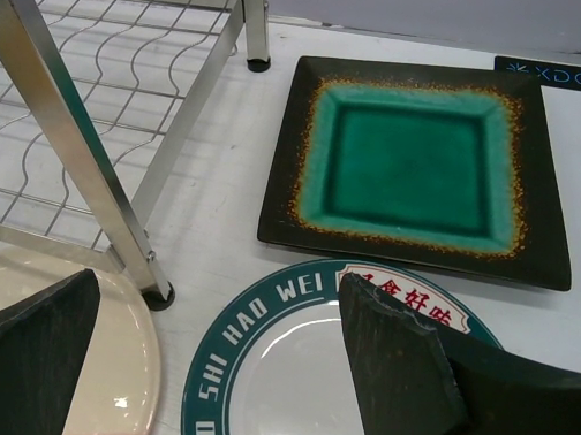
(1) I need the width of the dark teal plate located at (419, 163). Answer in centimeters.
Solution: 21.0 centimeters
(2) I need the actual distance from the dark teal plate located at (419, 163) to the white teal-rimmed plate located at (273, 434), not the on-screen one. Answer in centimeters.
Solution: 23.3 centimeters
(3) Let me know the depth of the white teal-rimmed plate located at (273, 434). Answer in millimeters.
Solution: 271 millimeters
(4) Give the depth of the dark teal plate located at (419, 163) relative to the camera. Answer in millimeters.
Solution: 359 millimeters
